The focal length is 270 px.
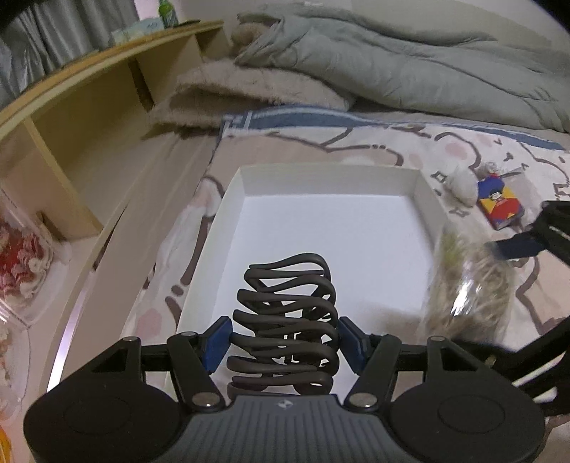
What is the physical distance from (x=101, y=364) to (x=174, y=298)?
0.690ft

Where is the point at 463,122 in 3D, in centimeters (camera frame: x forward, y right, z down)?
(53.0, 48.7, -37.8)

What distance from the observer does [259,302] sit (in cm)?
15.3

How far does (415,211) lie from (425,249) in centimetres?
7.4

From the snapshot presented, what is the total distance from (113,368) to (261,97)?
59.3 centimetres

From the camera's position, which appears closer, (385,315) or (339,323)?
(339,323)

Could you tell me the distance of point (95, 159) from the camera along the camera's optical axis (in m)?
0.58

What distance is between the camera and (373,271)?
0.965ft

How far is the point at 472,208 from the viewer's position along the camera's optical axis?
13.28 inches

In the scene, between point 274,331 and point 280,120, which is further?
point 280,120

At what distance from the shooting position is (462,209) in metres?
0.34

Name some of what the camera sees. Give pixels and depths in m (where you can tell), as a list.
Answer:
- springy dark wire coil (285, 321)
- shallow white cardboard box (331, 228): 0.345 m

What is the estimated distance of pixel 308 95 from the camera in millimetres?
519

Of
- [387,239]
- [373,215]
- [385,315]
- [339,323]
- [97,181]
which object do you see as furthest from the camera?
[97,181]

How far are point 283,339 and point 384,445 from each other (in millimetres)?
97

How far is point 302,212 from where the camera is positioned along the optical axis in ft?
1.21

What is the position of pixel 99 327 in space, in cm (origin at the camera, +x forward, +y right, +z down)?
(29.4, -25.4, 9.1)

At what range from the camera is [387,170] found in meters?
0.35
